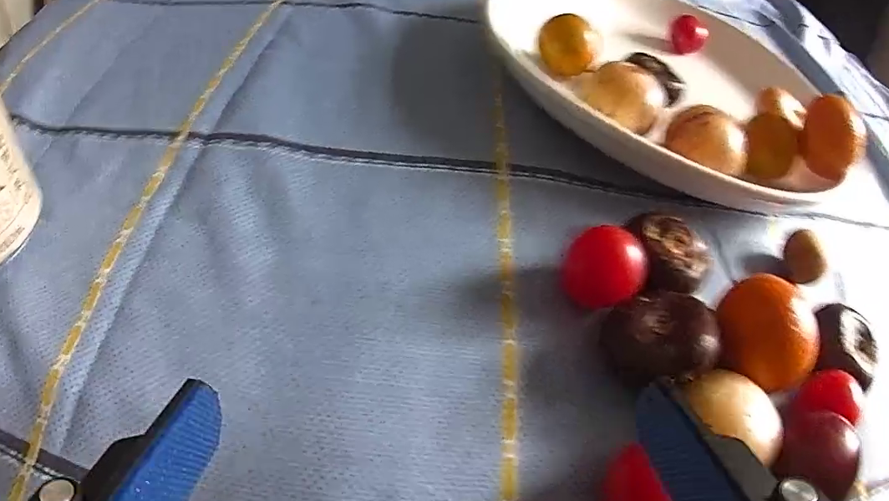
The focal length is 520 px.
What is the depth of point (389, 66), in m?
0.287
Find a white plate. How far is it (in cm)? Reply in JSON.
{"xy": [632, 17], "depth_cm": 36.1}
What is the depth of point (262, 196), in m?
0.210
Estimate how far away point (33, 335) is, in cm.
15.2
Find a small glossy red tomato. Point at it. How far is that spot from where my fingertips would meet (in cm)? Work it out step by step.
Where the fingertips would meet: pixel (426, 376), depth ≈ 13.1 cm
Small glossy red tomato: pixel (604, 267), depth ≈ 17.0 cm
Ahead = object depth − fingertip depth = 17.0 − 13.1 = 3.9 cm
Right of the fingertips ≈ 6.1 cm
Down from the fingertips ≈ -2.6 cm
Straight-line distance = √(ahead² + right² + down²) = √(3.9² + 6.1² + (-2.6)²) = 7.7 cm
